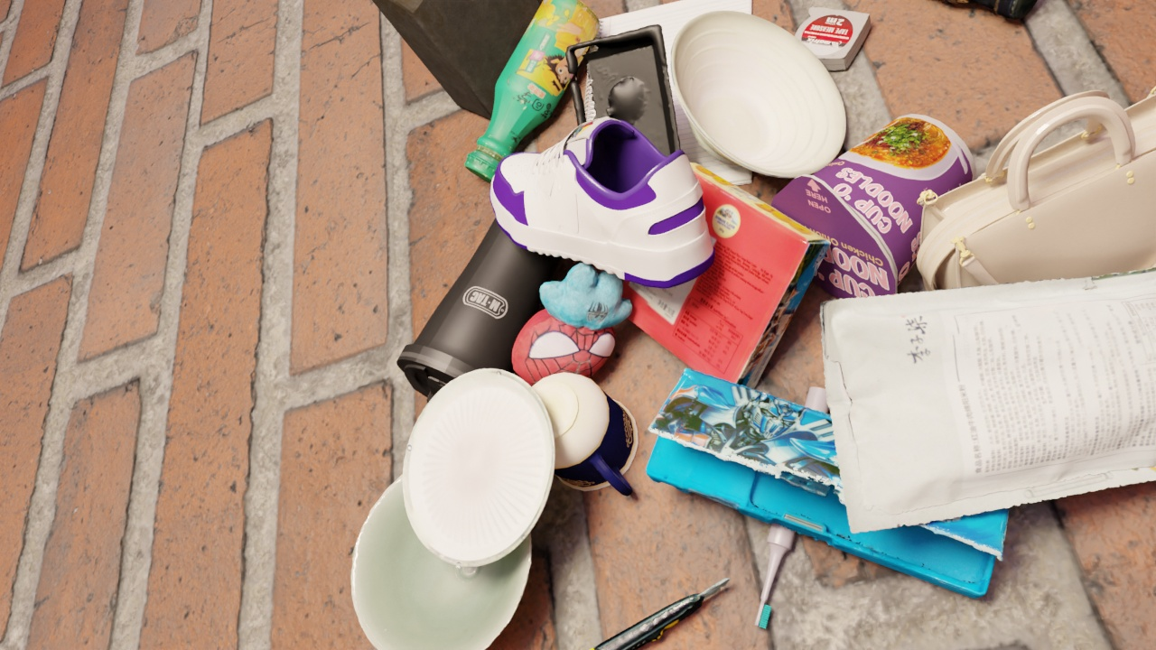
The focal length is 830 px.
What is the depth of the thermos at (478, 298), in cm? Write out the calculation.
Edges: (532, 252), (429, 397)
Actual size across the line of sight ≈ 16.8 cm
Size in pixels = sqrt((532 - 429)^2 + (397 - 252)^2) = 178 px
Distance from the camera = focal length * actual size / size in pixels = 830 * 16.8 / 178 = 78.3 cm
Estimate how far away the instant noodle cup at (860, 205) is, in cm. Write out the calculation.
Edges: (818, 269), (972, 177)
Actual size across the line of sight ≈ 14.1 cm
Size in pixels = sqrt((972 - 818)^2 + (269 - 177)^2) = 179 px
Distance from the camera = focal length * actual size / size in pixels = 830 * 14.1 / 179 = 65.4 cm
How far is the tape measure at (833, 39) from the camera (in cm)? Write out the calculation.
Edges: (795, 32), (869, 32)
Actual size across the line of sight ≈ 7.1 cm
Size in pixels = 869 - 795 = 74 px
Distance from the camera = focal length * actual size / size in pixels = 830 * 7.1 / 74 = 79.6 cm
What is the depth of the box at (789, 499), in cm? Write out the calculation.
Edges: (656, 417), (1001, 545)
Actual size across the line of sight ≈ 26.0 cm
Size in pixels = sqrt((1001 - 656)^2 + (545 - 417)^2) = 368 px
Distance from the camera = focal length * actual size / size in pixels = 830 * 26.0 / 368 = 58.6 cm
